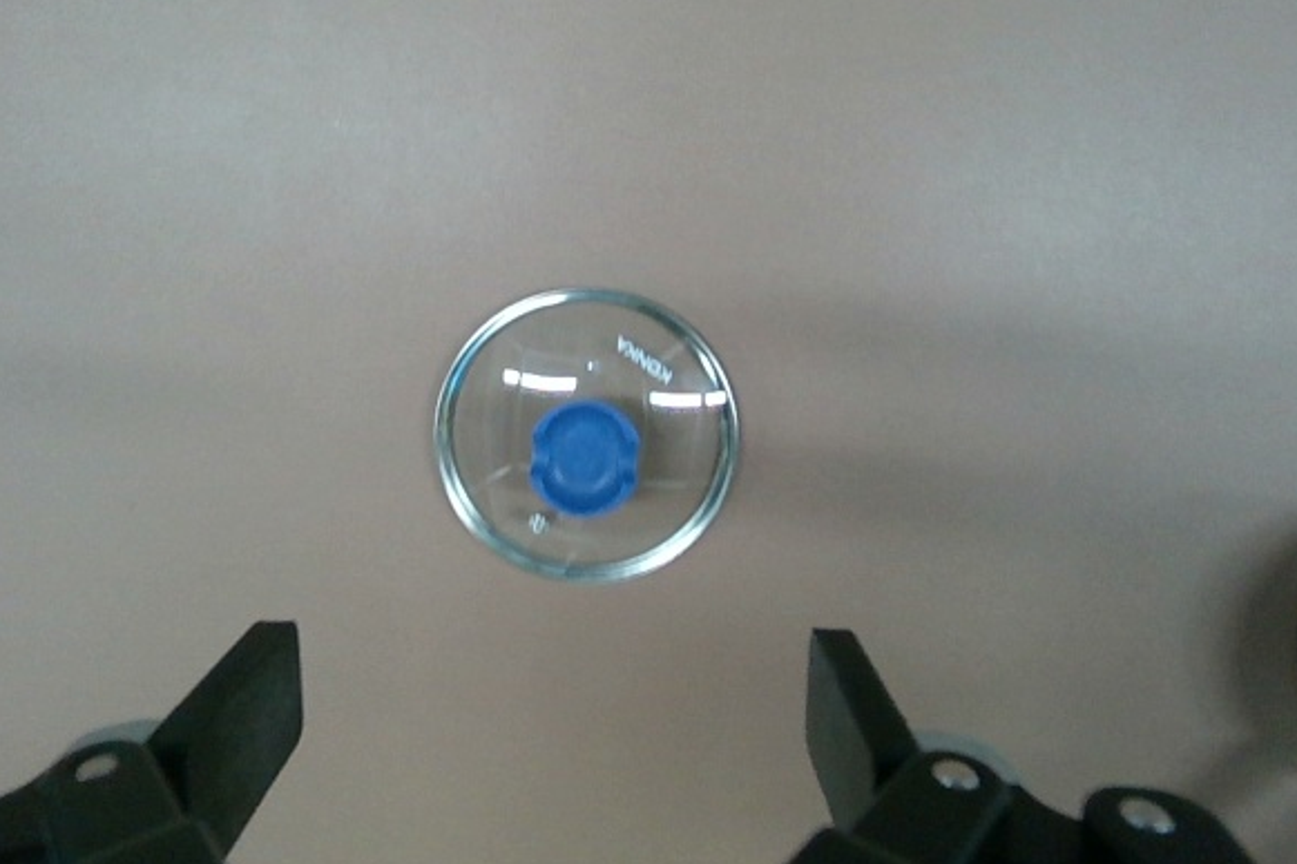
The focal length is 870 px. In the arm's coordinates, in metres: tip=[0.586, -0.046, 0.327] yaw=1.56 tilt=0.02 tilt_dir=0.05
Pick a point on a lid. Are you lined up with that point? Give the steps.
Lid: pixel (585, 418)
Spot straight below the gripper: (589, 414)
Error right in the picture ≈ -0.002 m
Error up in the picture ≈ -0.003 m
Picture right, in the arm's axes = (cos(yaw), sin(yaw)) = (cos(1.56), sin(1.56)) = (0.011, 1.000)
Picture up, in the arm's axes = (-sin(yaw), cos(yaw)) = (-1.000, 0.011)
Move = error right * picture right + error up * picture up = -0.002 * (0.011, 1.000) + (-0.003) * (-1.000, 0.011) = (0.003, -0.002) m
Goal = tip + move = (0.586, -0.046) + (0.003, -0.002) = (0.589, -0.048) m
Distance to move = sqrt(0.003^2 + (-0.002)^2) = 0.004 m
Lined up (within 0.02 m)? 0.004 < 0.02, so yes
